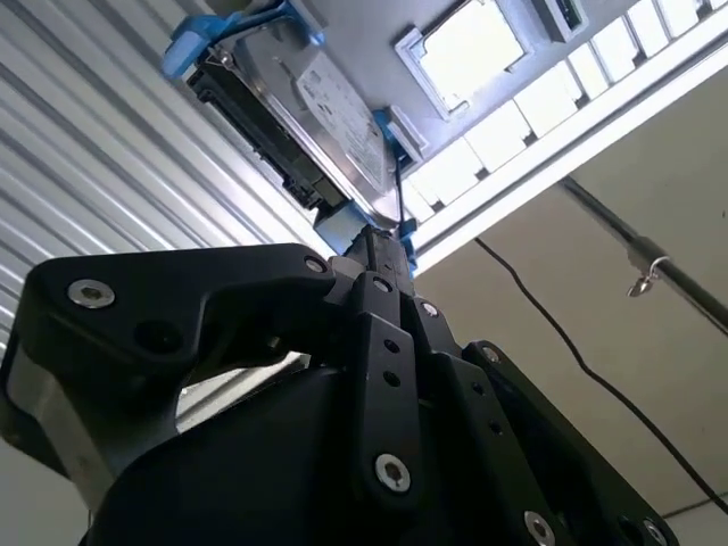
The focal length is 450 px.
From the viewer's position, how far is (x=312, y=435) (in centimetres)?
7.4

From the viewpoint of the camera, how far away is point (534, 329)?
4.760 ft

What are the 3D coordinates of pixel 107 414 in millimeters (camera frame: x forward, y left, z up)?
(68, 39, -22)

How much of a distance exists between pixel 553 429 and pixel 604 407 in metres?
1.845

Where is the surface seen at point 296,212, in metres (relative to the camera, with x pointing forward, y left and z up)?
(0.339, 0.049, 0.044)

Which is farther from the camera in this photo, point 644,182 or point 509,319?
point 509,319

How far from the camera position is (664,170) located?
1164 millimetres

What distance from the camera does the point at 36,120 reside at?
30.0cm

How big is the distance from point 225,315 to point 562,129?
0.292 metres

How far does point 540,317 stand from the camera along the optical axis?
142.7 centimetres

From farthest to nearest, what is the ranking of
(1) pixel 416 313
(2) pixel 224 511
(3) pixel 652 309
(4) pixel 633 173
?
(3) pixel 652 309, (4) pixel 633 173, (1) pixel 416 313, (2) pixel 224 511

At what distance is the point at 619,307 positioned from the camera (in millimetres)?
1388

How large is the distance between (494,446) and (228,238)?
0.306 meters

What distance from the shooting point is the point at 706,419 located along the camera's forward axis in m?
1.656

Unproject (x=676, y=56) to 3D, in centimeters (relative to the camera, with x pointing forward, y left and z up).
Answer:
(28.4, -20.0, 13.7)

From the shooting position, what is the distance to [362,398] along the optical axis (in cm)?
7.6

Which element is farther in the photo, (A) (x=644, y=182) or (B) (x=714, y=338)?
(B) (x=714, y=338)

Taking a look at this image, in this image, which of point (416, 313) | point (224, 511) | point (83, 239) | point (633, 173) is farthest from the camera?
point (633, 173)

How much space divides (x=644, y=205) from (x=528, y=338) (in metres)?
0.526

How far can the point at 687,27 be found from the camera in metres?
0.276

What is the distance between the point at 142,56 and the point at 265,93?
0.183m

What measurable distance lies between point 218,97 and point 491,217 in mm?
243

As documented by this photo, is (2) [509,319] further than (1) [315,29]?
Yes
